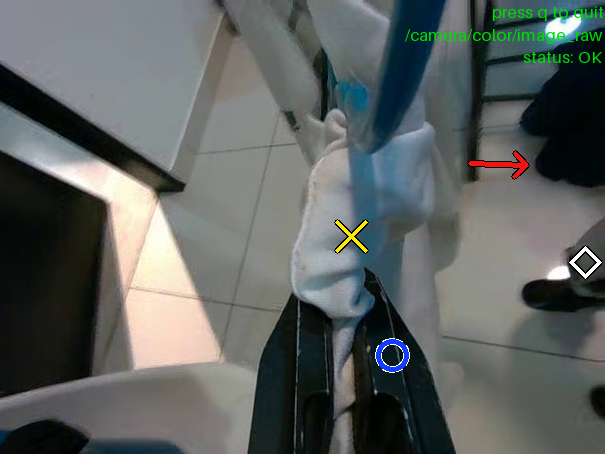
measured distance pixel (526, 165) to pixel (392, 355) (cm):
95.7
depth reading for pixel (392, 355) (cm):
6.9
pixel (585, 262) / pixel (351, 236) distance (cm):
54.6
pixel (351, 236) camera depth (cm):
8.4
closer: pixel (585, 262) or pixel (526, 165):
pixel (585, 262)
